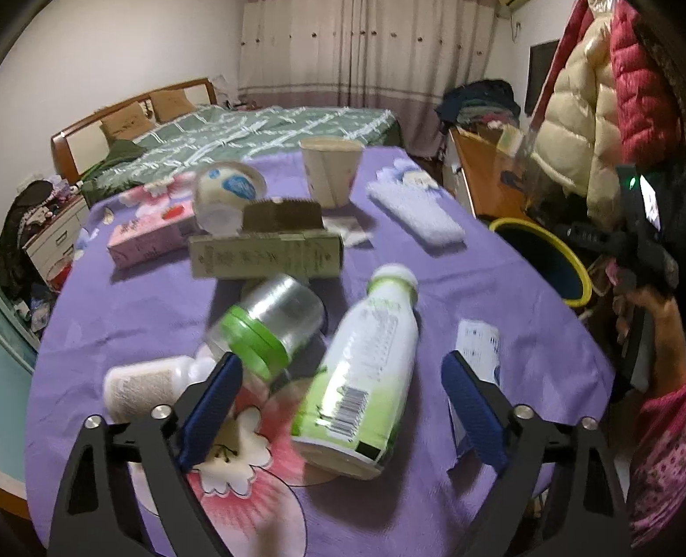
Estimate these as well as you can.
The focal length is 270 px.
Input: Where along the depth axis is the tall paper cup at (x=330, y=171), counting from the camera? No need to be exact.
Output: The depth is 31 cm.
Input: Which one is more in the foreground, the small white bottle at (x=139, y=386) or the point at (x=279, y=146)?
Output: Looks like the small white bottle at (x=139, y=386).
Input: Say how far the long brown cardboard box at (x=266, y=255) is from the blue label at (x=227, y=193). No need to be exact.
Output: The distance is about 11 cm.
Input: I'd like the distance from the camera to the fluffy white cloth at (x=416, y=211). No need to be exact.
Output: It's about 32 cm away.
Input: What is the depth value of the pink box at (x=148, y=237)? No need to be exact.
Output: Depth: 25 cm.
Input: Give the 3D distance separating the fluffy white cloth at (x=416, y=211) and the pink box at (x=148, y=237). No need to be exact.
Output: They're about 33 cm apart.
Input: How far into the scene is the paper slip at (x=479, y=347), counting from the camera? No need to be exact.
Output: Estimated at 18 cm.
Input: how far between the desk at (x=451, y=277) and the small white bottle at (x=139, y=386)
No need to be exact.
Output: Estimated: 28 cm.
